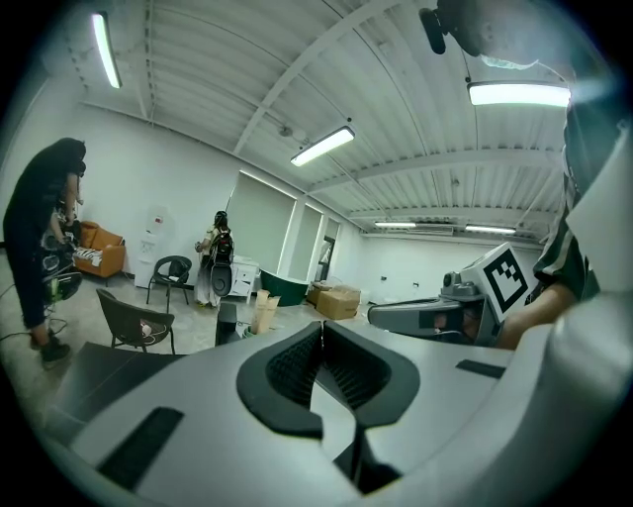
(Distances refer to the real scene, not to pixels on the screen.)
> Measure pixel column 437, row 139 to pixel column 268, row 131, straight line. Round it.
250 cm.
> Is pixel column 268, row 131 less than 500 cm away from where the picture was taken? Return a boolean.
True
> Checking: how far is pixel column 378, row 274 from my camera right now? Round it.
522 cm.
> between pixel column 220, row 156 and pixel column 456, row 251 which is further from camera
Pixel column 456, row 251.
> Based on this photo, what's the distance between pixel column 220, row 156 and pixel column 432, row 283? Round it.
642 cm.
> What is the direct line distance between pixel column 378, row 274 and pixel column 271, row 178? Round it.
463 cm.
